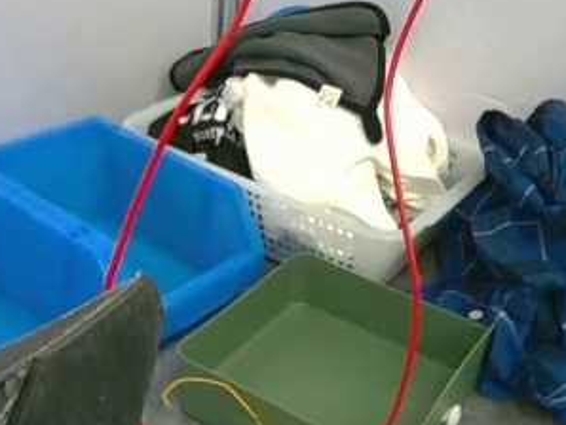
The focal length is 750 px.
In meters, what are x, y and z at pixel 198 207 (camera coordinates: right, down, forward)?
(-0.079, -0.005, 0.735)

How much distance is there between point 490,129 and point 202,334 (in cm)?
33.9

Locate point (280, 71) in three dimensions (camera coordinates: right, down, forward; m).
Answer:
(-0.001, -0.151, 0.799)

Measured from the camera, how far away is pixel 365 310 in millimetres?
692

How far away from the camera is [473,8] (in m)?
0.785

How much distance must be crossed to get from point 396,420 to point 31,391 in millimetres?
540

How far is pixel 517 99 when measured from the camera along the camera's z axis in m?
0.792

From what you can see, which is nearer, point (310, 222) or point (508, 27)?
point (310, 222)

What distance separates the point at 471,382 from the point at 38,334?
55.3cm

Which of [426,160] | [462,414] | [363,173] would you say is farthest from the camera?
[426,160]

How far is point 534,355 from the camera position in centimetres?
62.9

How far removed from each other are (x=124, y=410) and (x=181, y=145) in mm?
698

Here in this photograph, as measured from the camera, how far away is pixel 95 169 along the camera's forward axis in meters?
0.810

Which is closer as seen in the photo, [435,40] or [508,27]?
[508,27]

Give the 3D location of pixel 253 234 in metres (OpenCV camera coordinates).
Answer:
(-0.025, 0.020, 0.704)

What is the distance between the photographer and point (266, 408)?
1.780 ft

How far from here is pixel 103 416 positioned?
124 mm

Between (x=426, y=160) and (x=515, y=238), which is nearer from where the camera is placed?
(x=515, y=238)

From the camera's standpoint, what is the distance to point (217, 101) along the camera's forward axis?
0.826m

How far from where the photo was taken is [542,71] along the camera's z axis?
2.501 ft

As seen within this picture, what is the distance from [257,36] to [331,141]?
166 mm

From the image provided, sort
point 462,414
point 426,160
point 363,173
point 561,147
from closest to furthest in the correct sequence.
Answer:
point 462,414, point 561,147, point 363,173, point 426,160

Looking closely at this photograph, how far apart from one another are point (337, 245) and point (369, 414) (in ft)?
0.558
